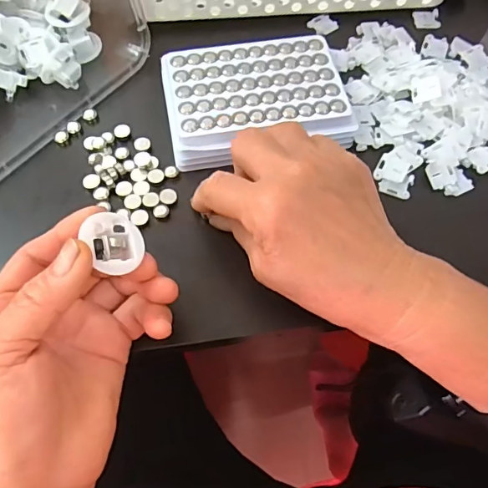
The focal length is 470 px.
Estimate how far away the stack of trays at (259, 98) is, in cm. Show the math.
Endpoints: (167, 113), (342, 86)
Actual size: about 13.0 cm
Size in the image = sqrt((342 - 167)^2 + (113 - 86)^2) = 177 px
Distance from the camera = focal length * actual size / size in the image = 470 * 13.0 / 177 = 34.5 cm
